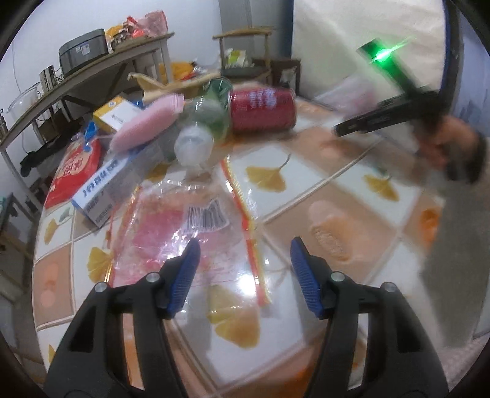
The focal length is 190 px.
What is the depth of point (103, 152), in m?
0.27
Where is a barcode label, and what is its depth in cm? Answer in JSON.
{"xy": [208, 217], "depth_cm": 17.2}
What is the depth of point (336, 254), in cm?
13.5
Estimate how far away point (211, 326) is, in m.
0.10
